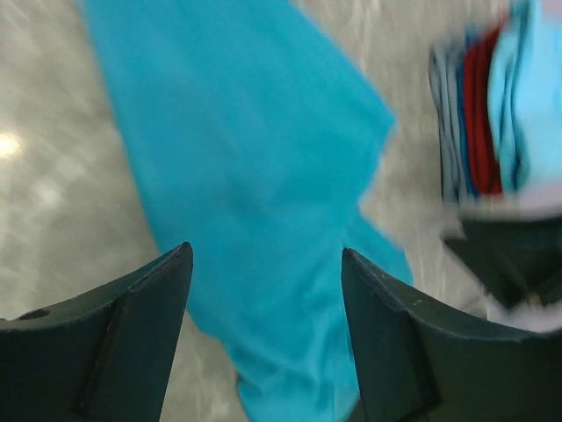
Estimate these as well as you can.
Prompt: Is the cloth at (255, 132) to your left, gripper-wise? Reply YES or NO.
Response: YES

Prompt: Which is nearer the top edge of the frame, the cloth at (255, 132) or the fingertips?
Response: The cloth at (255, 132).

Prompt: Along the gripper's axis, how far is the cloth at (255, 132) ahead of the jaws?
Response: 17.1 centimetres forward.

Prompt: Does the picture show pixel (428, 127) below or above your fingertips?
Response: Above.

